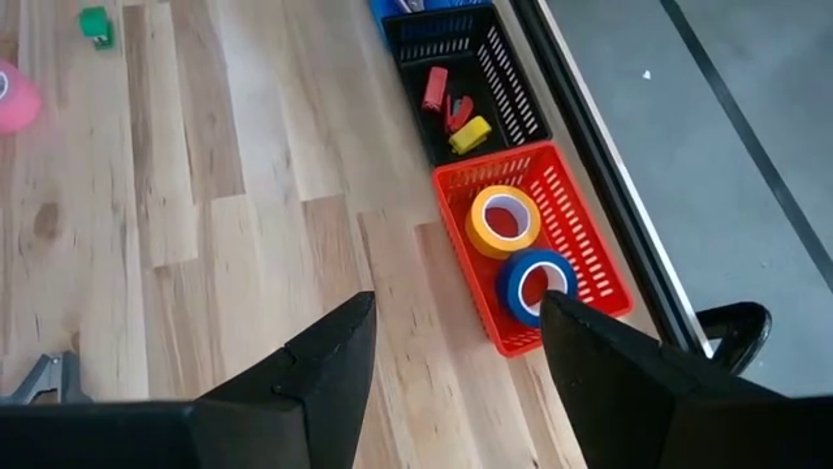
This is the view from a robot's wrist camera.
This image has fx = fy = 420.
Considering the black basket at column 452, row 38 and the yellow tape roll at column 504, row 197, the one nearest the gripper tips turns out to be the yellow tape roll.
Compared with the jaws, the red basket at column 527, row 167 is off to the right.
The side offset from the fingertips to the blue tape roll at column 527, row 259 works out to 72mm to the right.
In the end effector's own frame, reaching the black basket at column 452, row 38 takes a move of 19mm to the right, 92mm up and 368mm forward.
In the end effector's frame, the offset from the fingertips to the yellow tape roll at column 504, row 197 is 61mm to the right, 44mm down and 261mm forward.
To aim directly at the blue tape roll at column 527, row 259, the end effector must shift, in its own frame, down.
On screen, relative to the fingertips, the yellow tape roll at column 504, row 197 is higher.
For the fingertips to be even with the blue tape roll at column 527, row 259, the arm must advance 206mm.
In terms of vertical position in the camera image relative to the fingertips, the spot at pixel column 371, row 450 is further down.
